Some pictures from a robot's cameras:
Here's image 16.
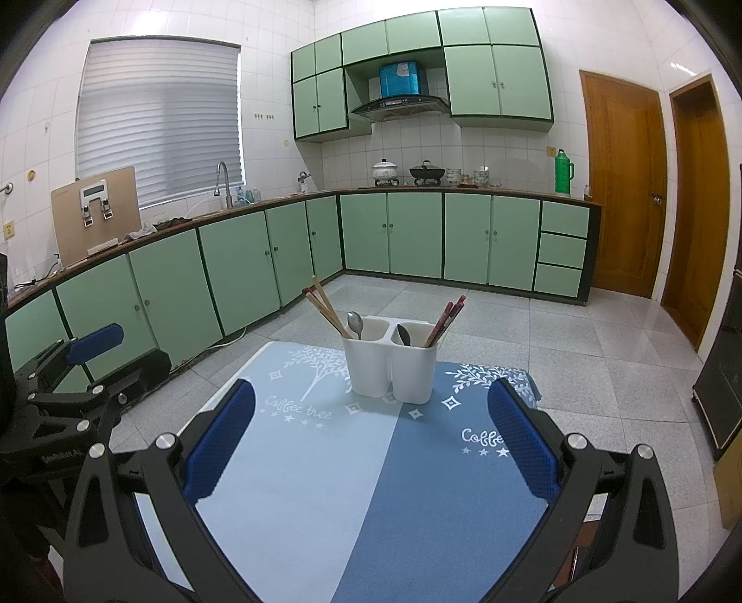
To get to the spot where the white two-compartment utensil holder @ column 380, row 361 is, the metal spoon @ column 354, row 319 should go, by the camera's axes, 0.043 m to the right, 0.064 m down and 0.037 m back.
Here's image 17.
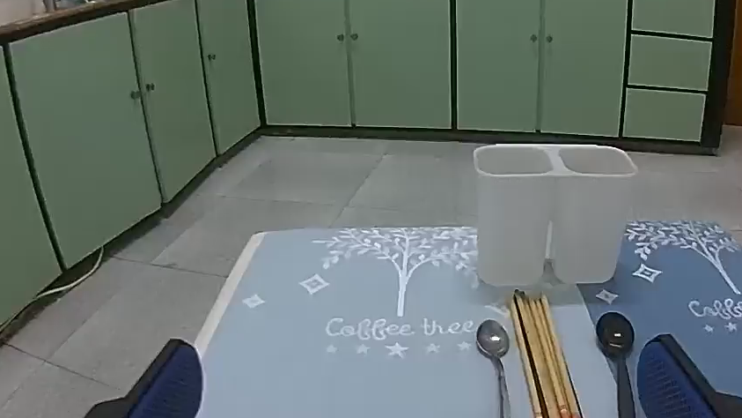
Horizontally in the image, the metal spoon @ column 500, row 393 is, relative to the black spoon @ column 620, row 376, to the left.
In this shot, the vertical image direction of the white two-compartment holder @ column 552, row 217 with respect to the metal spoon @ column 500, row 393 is up.
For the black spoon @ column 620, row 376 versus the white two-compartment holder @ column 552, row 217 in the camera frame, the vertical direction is down.
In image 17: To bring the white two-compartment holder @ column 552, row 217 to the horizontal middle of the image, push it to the left.
